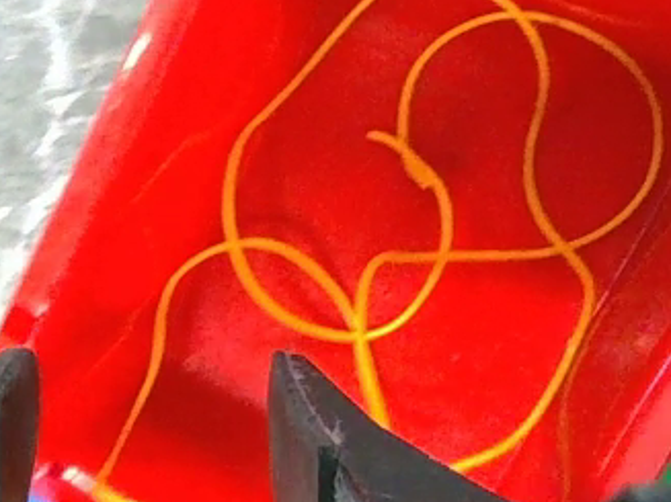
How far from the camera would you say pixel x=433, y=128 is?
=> approximately 23.8 cm
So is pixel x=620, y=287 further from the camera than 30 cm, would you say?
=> nope
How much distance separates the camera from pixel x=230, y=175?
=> approximately 22.4 cm
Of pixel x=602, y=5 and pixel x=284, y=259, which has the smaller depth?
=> pixel x=602, y=5
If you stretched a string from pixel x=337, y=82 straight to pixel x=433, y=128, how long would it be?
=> approximately 2.8 cm
